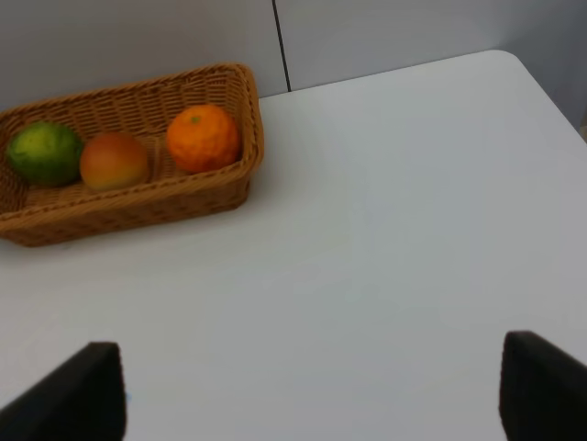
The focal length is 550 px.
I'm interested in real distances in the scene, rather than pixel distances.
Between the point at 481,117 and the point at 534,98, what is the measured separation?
0.063 metres

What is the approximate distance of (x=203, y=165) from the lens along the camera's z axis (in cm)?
52.3

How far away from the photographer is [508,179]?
518 mm

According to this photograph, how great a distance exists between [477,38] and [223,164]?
343 mm

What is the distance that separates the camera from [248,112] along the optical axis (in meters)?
0.540

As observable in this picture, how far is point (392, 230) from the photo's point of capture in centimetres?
49.6

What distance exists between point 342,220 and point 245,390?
18.2 centimetres

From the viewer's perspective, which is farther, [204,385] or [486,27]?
[486,27]

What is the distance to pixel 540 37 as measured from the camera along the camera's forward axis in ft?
2.156

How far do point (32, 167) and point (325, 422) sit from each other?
0.355m

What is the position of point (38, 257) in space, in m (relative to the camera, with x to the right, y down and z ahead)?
(-0.243, 0.031, 0.533)

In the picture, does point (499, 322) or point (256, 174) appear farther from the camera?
point (256, 174)

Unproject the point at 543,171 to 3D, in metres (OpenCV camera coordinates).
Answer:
(0.234, -0.050, 0.519)

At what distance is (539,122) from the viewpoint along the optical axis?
566 millimetres

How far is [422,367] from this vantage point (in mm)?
403

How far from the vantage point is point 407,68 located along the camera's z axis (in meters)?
0.663

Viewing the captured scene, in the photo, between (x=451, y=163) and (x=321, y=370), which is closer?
(x=321, y=370)
